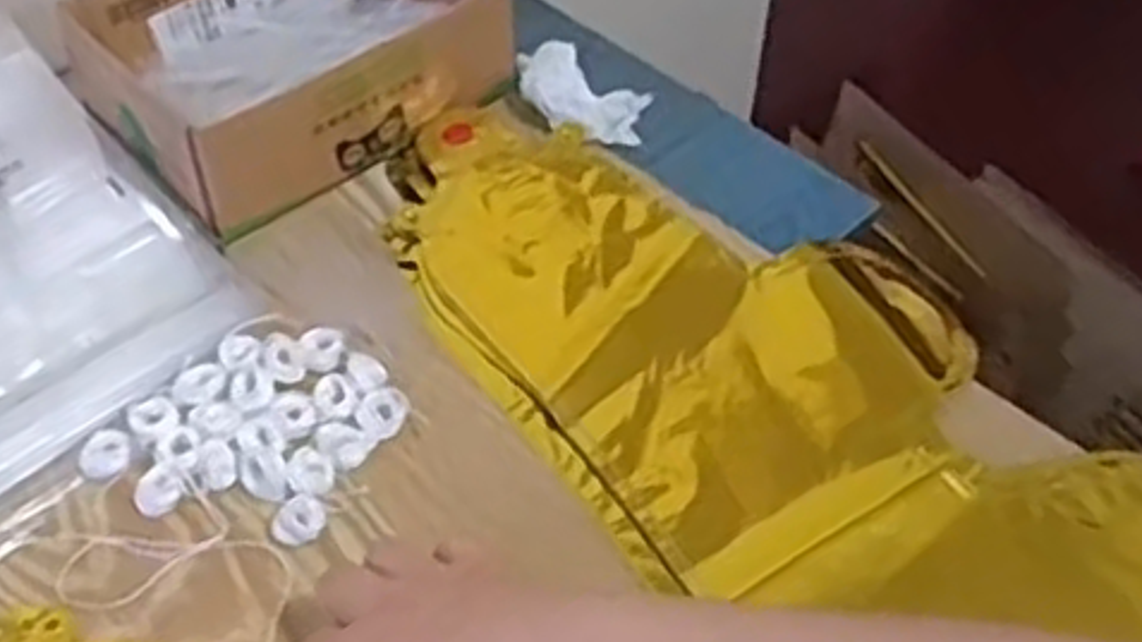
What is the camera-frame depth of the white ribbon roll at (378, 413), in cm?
56.3
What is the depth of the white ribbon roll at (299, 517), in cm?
52.7
